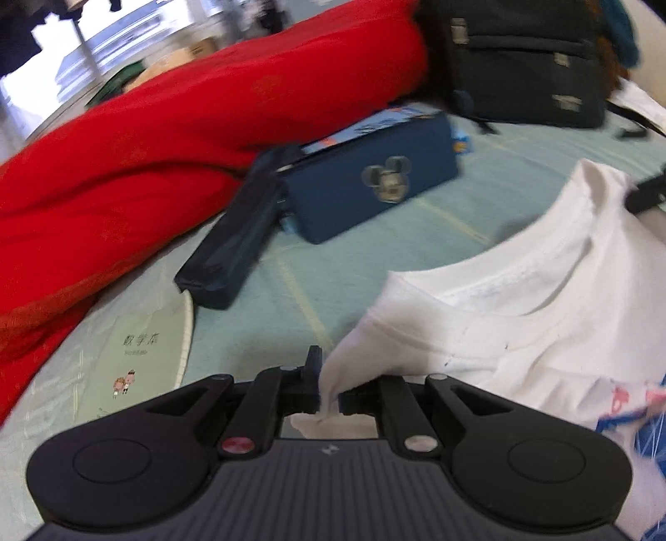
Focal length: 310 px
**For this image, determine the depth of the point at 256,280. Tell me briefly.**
11.1 in.

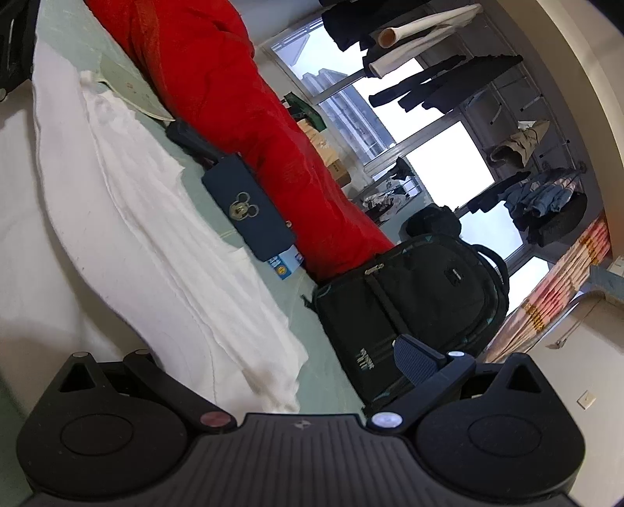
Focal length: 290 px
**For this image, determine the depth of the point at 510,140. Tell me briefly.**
50.0 in.

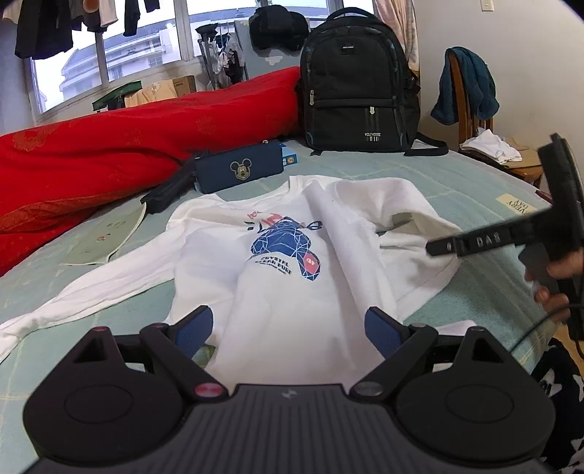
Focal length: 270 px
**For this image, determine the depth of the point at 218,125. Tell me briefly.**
26.0 in.

